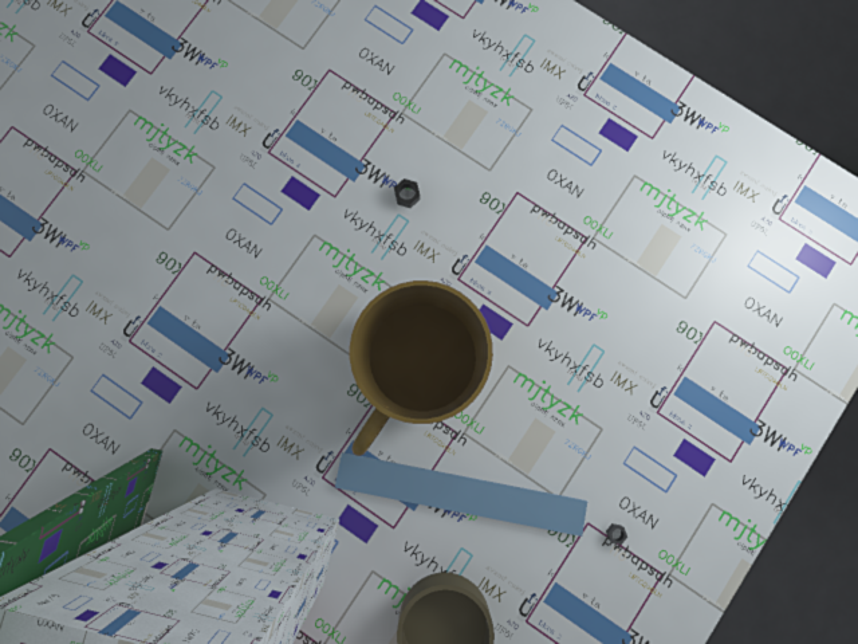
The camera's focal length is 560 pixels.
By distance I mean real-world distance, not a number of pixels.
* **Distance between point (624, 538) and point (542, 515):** 62 millimeters
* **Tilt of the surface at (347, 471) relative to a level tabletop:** 0°
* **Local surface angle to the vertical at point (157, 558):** 0°
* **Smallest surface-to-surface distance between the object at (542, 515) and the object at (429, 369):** 27 millimeters
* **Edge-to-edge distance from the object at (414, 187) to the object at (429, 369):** 76 millimeters
